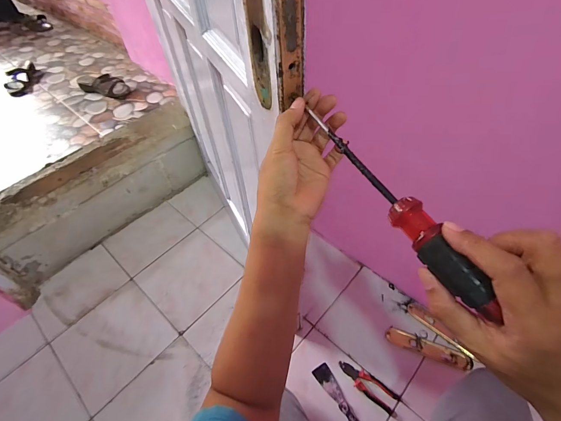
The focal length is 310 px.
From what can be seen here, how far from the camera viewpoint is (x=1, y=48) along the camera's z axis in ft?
5.76

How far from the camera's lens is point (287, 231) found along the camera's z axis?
328 mm

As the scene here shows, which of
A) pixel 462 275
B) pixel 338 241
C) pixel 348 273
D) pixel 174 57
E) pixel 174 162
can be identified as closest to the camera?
pixel 462 275

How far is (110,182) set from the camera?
115.1cm

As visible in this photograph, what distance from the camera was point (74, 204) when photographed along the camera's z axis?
1100 millimetres

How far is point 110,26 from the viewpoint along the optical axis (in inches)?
61.66

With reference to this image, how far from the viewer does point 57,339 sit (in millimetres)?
1017

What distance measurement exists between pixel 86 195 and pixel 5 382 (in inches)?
24.39

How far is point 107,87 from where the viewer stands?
1.30 metres

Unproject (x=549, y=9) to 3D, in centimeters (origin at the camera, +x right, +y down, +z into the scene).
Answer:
(33.1, -24.7, 37.7)

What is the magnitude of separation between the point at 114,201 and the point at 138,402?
0.72 m

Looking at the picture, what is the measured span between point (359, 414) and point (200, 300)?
1.937 ft

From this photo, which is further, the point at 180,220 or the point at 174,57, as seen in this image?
the point at 180,220

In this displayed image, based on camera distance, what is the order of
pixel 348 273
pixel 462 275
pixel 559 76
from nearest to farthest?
1. pixel 462 275
2. pixel 559 76
3. pixel 348 273

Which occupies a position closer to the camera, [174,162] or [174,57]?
[174,57]

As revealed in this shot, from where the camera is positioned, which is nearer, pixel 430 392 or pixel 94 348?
pixel 430 392

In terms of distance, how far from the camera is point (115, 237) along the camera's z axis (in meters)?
1.26

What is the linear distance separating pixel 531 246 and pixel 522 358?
75 mm

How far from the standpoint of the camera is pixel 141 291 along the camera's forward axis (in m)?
1.09

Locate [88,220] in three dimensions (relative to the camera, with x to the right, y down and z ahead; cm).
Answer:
(-73.3, 3.7, 117.3)

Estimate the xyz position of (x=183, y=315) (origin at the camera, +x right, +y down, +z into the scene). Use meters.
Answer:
(-0.326, 0.352, 1.031)

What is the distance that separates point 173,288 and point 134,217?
0.40 m

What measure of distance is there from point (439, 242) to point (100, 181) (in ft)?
3.89
